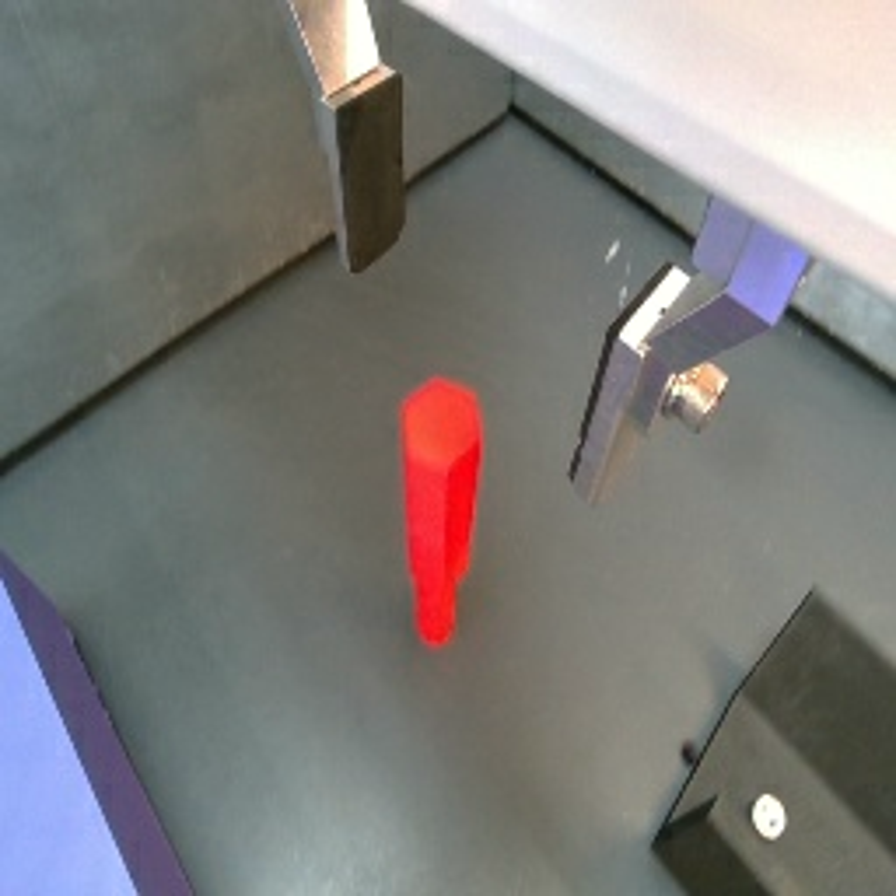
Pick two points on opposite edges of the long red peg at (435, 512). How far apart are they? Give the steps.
True size ≈ 2.0 cm
Edges: (407, 512), (474, 512)
Apparent size = 474 − 407 = 67 px
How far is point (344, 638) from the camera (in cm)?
22.1
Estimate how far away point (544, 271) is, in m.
0.325
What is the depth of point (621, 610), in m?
0.230
